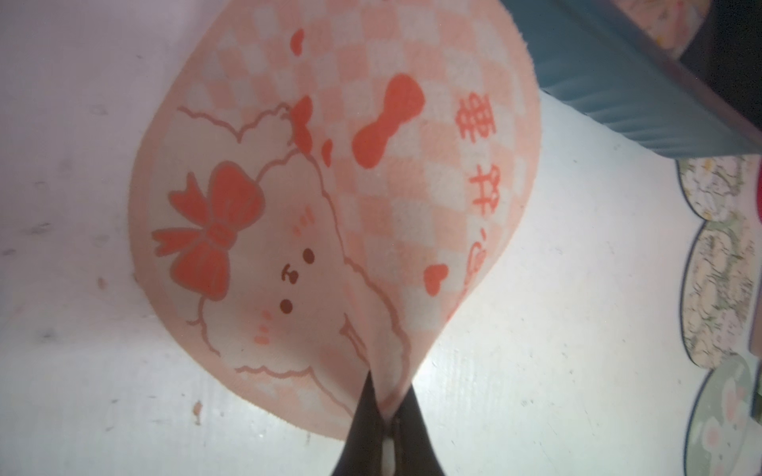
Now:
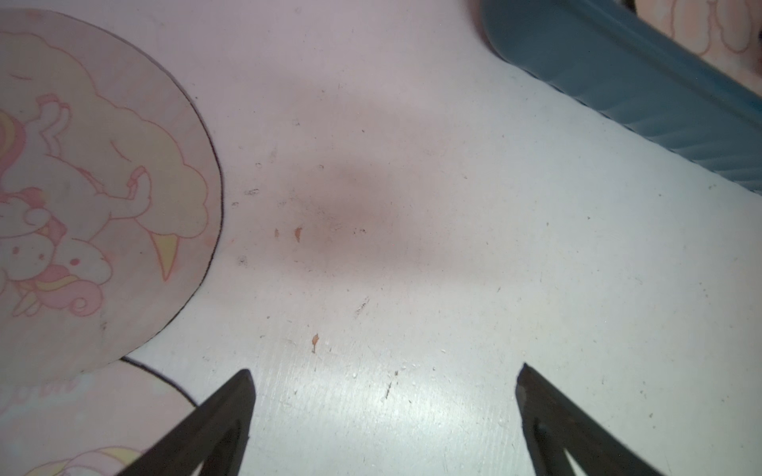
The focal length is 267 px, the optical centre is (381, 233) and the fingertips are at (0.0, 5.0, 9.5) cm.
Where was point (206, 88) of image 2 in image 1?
out of view
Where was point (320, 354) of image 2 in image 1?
[208, 424]
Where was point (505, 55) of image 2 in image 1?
out of view
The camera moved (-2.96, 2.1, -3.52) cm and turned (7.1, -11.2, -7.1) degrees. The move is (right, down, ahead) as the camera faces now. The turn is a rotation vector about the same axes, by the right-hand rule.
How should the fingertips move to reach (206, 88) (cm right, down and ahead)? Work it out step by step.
Match in image 1: out of view, so can't triangulate
Estimated depth ≈ 15.4 cm
Right of the camera ≈ -10.2 cm
Down from the camera ≈ -7.9 cm
From the fingertips = (right, down, depth) - fingertips = (-10.2, -7.9, 15.4) - (0.0, 5.0, 9.5) = (-10.2, -12.9, 5.9) cm
Between the fingers? no
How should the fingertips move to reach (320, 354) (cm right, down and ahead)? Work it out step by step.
Match in image 1: (208, 424)
Lens distortion: small
Corrected for the turn = (208, 424) rotated by (-7.1, 11.2, 7.1) degrees = (240, 433)
Disparity in x = 240 - 320 = -80 px
Pixels from centre = 240 - 381 = -141 px
Depth = (focal length × move right - pixels from centre × move ahead) / disparity = (267 × (-2.96) - (-141) × (-3.52)) / (-80) = (-790.32 - 496.32) / (-80) = -1286.64 / (-80) = 16.1 cm
Right of the camera ≈ -3.7 cm
Down from the camera ≈ 6.8 cm
From the fingertips = (right, down, depth) - fingertips = (-3.7, 6.8, 16.1) - (0.0, 5.0, 9.5) = (-3.7, 1.8, 6.6) cm
Between the fingers? no
